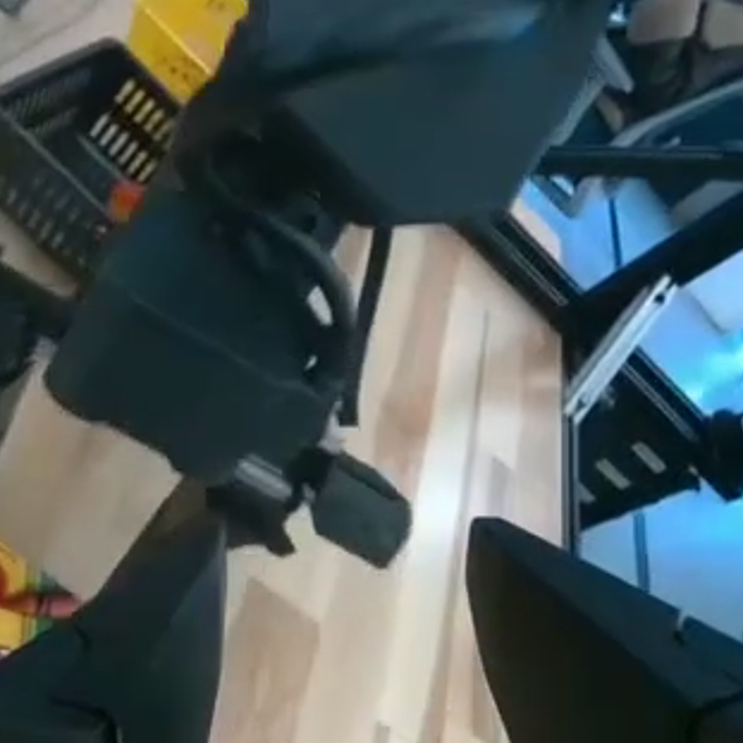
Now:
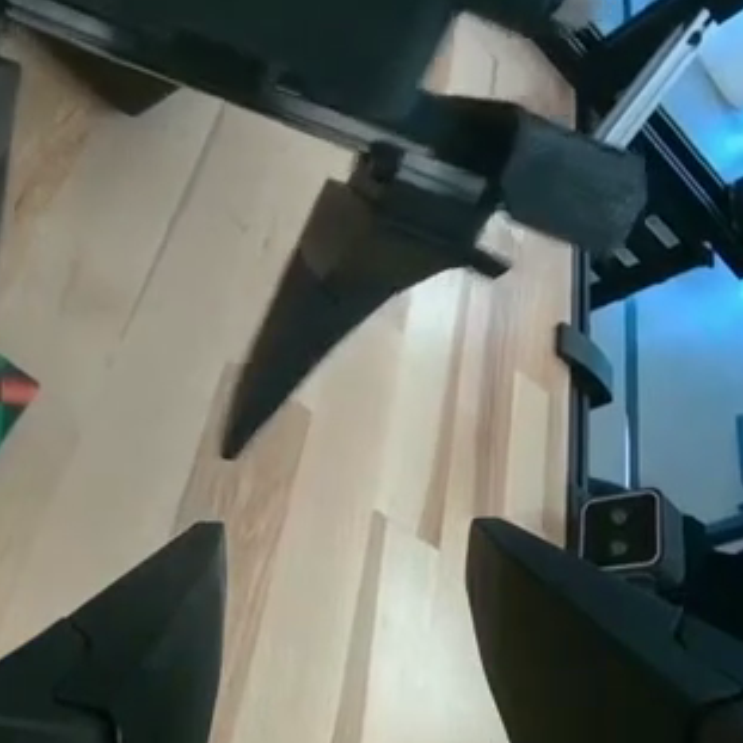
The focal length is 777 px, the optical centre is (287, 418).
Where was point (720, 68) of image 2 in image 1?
[710, 298]
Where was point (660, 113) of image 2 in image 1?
[639, 355]
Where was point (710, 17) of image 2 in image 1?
[672, 282]
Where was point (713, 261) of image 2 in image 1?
[699, 486]
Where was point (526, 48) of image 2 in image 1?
[514, 299]
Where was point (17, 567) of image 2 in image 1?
out of view
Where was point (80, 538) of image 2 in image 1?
out of view
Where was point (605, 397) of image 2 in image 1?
hidden
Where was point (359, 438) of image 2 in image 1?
[363, 654]
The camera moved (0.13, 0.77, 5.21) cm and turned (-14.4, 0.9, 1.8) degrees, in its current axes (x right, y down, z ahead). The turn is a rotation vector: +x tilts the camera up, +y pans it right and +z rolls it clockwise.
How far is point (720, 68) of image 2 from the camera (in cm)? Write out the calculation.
In image 1: (710, 298)
Lens distortion: small
Corrected for the turn = (710, 298) rotated by (14.4, -0.9, -1.8) degrees = (719, 73)
Parallax in y = 73 - 68 = 5 px, too small to triangulate
Estimated depth ≈ 382.6 cm
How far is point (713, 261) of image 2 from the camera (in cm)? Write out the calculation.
In image 1: (699, 486)
Lens distortion: small
Corrected for the turn = (699, 486) rotated by (14.4, -0.9, -1.8) degrees = (687, 277)
Parallax in x = 687 - 713 = -26 px
Pixels from centre = 687 - 287 = 400 px
Depth = (focal length × move right - pixels from centre × move ahead) / parallax = (777 × 0.13 - 400 × 5.21) / (-26) = (101.01 - 2084) / (-26) = -1982.99 / (-26) = 76.3 cm
